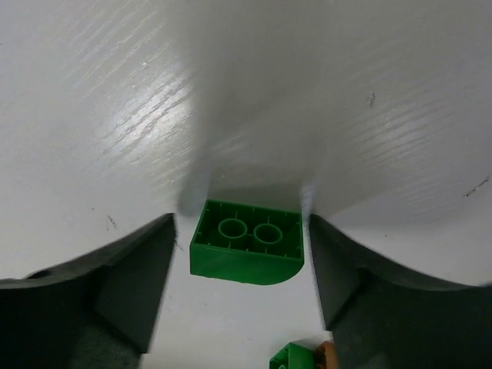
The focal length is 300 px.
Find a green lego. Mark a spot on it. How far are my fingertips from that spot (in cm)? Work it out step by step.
Where the fingertips would meet: at (240, 221), depth: about 14.9 cm
Green lego: at (244, 244), depth: about 12.9 cm
Forward = object depth - fingertip depth = 12.9 - 14.9 = -2.0 cm
Right of the fingertips: about 0.2 cm
Down from the fingertips: about 0.7 cm
Straight-line distance = sqrt(forward^2 + right^2 + down^2) = sqrt((-2.0)^2 + 0.2^2 + 0.7^2) = 2.1 cm
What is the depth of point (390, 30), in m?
0.100
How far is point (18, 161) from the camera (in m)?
0.146
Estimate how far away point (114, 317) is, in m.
0.084
